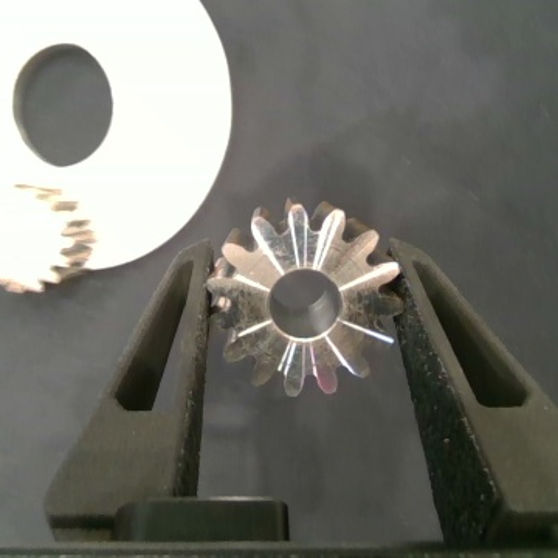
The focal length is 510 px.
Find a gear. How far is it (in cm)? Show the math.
Pixel: (284, 326)
Edges: (215, 302), (394, 294)
Size in pixels = √((394 − 215)² + (302 − 294)²) = 179 px
Real size ≈ 3.8 cm
Depth = focal length × real size ÷ size in pixels = 510 × 3.8 ÷ 179 = 10.8 cm
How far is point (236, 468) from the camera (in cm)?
23.5
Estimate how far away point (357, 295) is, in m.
0.106
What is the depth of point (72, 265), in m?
0.199
